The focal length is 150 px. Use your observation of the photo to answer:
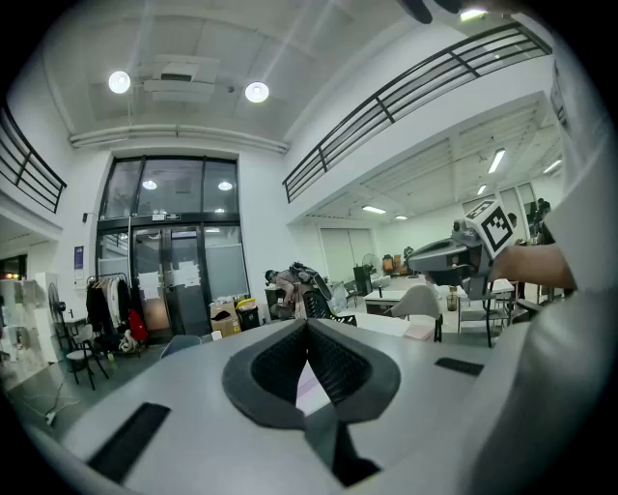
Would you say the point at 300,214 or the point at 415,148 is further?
the point at 300,214

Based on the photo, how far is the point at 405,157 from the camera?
1.625m

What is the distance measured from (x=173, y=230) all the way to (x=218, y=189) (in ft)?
5.000

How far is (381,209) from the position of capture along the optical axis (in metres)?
3.786

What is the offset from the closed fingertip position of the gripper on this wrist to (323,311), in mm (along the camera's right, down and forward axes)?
(96, 285, 614)

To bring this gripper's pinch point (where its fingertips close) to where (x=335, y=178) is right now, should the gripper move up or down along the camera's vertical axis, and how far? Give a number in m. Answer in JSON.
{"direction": "up", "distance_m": 1.302}

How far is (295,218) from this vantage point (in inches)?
143.30

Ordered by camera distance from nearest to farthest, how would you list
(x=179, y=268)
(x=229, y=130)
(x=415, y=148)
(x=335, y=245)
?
(x=415, y=148) → (x=179, y=268) → (x=229, y=130) → (x=335, y=245)

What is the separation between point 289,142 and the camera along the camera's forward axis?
3.976 meters

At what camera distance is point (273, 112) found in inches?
127.32

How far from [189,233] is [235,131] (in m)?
2.806

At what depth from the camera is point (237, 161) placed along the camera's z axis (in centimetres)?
365.4

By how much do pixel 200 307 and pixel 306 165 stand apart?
13.331 feet

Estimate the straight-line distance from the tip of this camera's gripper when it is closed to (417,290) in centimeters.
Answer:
150.8

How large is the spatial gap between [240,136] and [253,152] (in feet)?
2.067

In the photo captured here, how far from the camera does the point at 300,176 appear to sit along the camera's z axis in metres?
3.586

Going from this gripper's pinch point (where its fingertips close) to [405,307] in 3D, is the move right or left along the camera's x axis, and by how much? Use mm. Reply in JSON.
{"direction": "right", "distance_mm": 951}

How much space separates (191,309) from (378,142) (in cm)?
459.3

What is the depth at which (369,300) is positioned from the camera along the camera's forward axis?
2150mm

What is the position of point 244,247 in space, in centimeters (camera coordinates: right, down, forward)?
(-139.0, 1.4, 327.5)

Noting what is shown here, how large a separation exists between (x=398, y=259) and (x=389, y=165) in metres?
5.847

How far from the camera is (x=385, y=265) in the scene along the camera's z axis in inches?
261.22

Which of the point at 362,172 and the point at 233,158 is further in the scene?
the point at 233,158

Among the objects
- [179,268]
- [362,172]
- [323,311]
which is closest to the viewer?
[323,311]

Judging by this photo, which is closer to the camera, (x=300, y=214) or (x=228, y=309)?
(x=228, y=309)

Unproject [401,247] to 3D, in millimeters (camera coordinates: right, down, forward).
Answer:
(4634, -17, 6217)

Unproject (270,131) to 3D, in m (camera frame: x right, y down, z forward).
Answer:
(-1.026, -3.569, 3.759)
